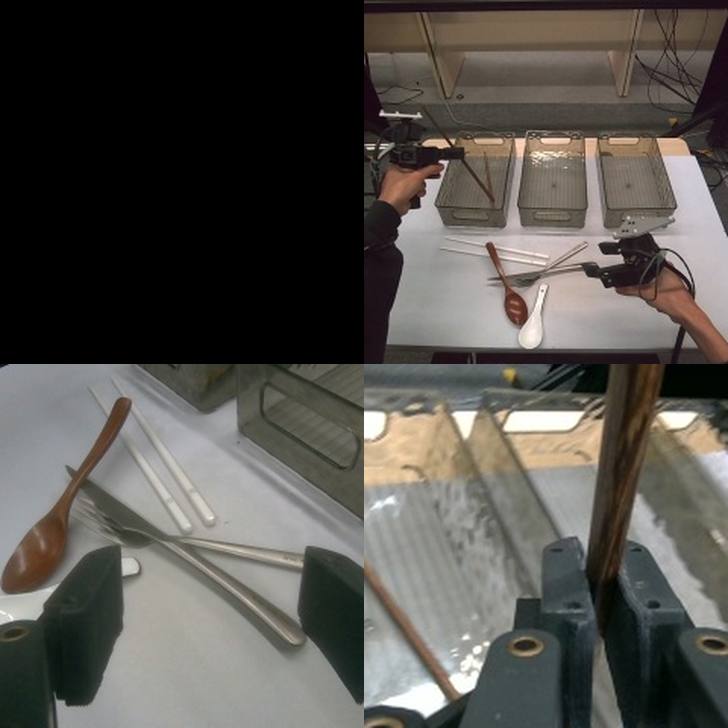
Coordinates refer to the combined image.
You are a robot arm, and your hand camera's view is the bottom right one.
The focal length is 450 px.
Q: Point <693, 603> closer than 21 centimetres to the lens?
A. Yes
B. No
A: B
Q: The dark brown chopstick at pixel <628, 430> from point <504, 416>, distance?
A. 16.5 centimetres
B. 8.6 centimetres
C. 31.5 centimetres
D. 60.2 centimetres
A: C
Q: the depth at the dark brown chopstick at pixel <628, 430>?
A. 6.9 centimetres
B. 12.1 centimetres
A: A
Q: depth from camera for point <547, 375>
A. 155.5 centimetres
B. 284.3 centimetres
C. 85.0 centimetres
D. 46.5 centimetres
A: A
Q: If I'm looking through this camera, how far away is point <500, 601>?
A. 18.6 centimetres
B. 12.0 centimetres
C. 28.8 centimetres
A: C
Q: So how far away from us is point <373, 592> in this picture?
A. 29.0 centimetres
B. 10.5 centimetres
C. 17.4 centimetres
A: A
